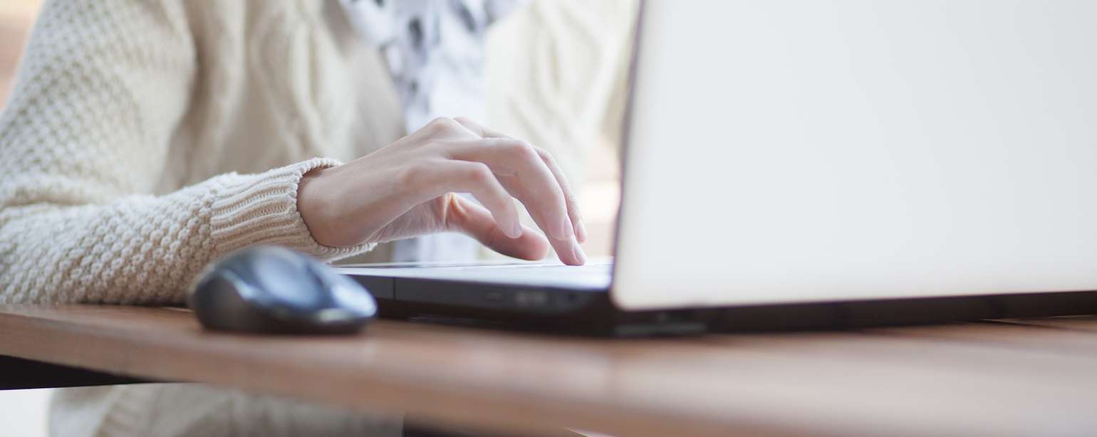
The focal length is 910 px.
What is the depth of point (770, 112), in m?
0.456
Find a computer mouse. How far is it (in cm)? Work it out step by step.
Position in the image: (278, 296)
Edges: (191, 287), (375, 304)
Size in the image = √((375 - 191)² + (304 - 287)²) = 185 px
Actual size ≈ 9.5 cm
Distance = focal length × actual size / size in the image = 910 × 9.5 / 185 = 46.7 cm
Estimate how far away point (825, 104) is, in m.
0.466
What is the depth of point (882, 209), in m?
0.486
